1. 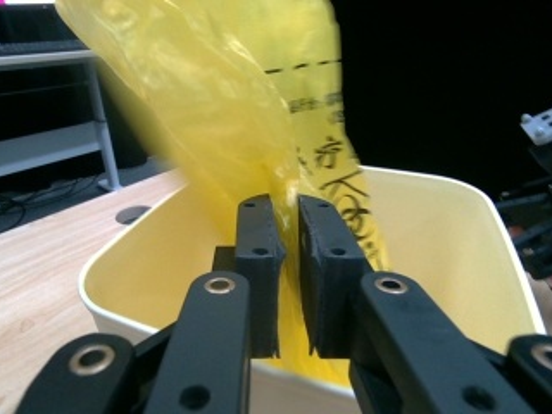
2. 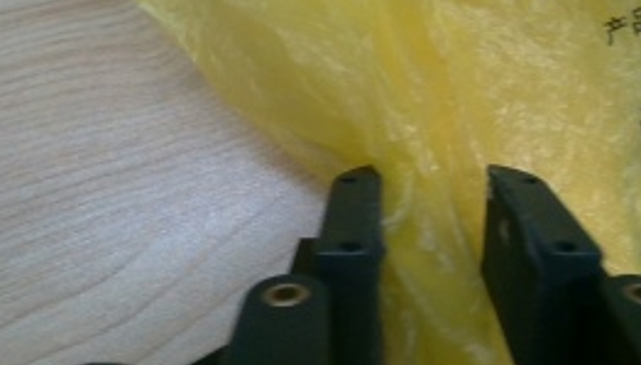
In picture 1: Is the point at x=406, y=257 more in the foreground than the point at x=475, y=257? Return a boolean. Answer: False
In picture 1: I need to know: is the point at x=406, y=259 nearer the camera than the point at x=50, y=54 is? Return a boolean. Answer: True
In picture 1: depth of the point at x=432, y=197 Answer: About 22.6 centimeters.
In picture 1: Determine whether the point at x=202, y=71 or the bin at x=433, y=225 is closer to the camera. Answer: The point at x=202, y=71.
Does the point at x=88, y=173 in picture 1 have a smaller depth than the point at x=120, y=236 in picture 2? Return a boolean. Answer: False
